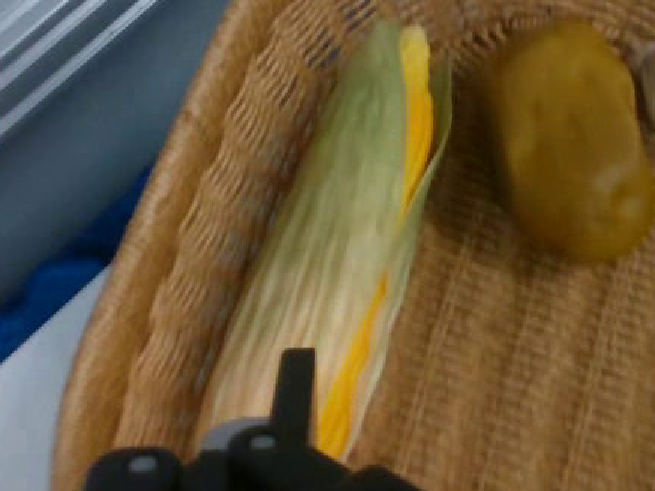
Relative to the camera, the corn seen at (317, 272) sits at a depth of 30 cm.
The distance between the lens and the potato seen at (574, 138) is 31 cm.
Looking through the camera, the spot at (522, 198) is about 32 cm away.
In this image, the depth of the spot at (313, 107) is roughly 38 cm.
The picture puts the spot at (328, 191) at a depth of 31 cm.
